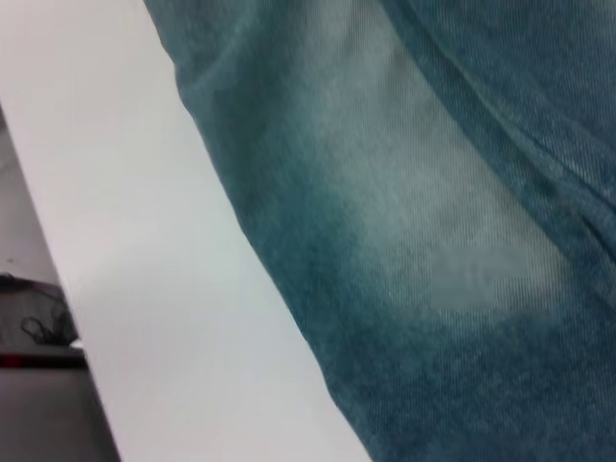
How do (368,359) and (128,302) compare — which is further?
(128,302)

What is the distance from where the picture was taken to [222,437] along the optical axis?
25.0 centimetres

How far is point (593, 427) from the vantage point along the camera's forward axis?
0.198 meters

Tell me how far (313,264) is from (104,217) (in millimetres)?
119

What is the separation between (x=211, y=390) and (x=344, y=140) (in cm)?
12.1

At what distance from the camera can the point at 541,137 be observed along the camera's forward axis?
0.212m

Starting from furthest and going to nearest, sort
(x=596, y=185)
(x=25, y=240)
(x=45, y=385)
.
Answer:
(x=25, y=240) → (x=45, y=385) → (x=596, y=185)

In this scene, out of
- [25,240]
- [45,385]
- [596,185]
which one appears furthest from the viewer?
[25,240]

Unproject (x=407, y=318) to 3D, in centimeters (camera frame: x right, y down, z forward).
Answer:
(3.8, 3.3, 22.6)

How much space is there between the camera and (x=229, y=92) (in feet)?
0.874

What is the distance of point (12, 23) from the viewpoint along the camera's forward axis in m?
0.354

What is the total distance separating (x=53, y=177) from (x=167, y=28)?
100 mm

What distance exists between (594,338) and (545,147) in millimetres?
68

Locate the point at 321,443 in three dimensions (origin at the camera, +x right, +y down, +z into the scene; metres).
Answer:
(0.005, 0.083, 0.233)

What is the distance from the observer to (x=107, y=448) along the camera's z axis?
614 millimetres

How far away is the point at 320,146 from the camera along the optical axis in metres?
0.252

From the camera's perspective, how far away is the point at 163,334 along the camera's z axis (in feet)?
0.891

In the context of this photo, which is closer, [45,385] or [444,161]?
[444,161]

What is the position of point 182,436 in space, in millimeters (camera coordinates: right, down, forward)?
(-54, 88, 258)

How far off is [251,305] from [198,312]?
27mm

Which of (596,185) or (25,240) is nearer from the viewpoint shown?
(596,185)

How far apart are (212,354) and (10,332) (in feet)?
3.620

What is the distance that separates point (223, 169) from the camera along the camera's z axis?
0.866ft
